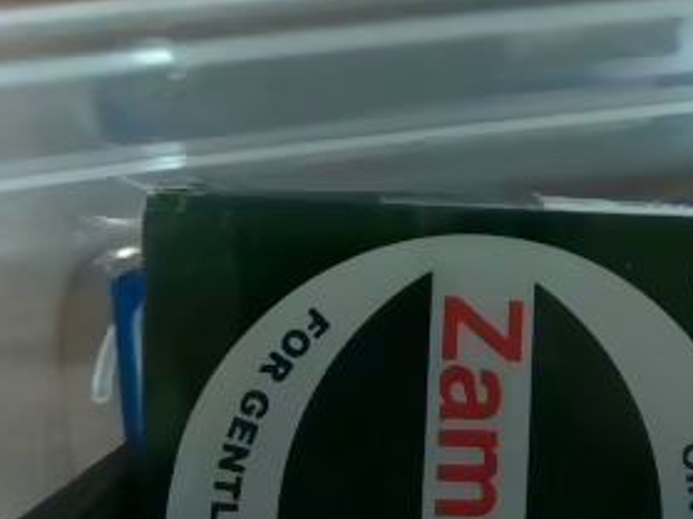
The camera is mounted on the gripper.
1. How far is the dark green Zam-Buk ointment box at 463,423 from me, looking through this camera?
7.5 cm
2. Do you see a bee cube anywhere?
No
